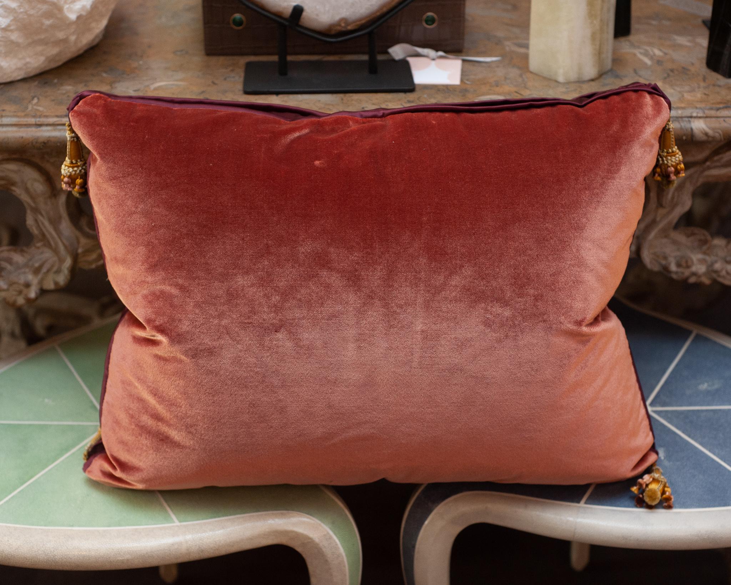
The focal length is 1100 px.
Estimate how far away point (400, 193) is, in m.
0.89
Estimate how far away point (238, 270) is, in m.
0.89
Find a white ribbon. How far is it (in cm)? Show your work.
Location: (432, 54)
Endpoints: (388, 50), (499, 60)
Apparent size = sqrt((499 - 388)^2 + (60 - 50)^2) = 111 px
Real size: about 11.9 cm
Depth = focal length * real size / apparent size = 1100 * 11.9 / 111 = 117.9 cm
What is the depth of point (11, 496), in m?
0.98
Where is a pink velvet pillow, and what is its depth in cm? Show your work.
Location: (368, 290)
Endpoints: (117, 290), (618, 281)
Apparent size = sqrt((618 - 117)^2 + (290 - 281)^2) = 501 px
Real size: about 41.0 cm
Depth = focal length * real size / apparent size = 1100 * 41.0 / 501 = 90.0 cm
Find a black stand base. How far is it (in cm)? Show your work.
Location: (327, 77)
Endpoints: (243, 78), (412, 77)
Apparent size = sqrt((412 - 243)^2 + (78 - 77)^2) = 169 px
Real size: about 17.1 cm
Depth = focal length * real size / apparent size = 1100 * 17.1 / 169 = 111.3 cm
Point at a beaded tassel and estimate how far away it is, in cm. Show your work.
Location: (73, 164)
Endpoints: (70, 122), (76, 196)
Apparent size = sqrt((76 - 70)^2 + (196 - 122)^2) = 74 px
Real size: about 6.5 cm
Depth = focal length * real size / apparent size = 1100 * 6.5 / 74 = 96.6 cm
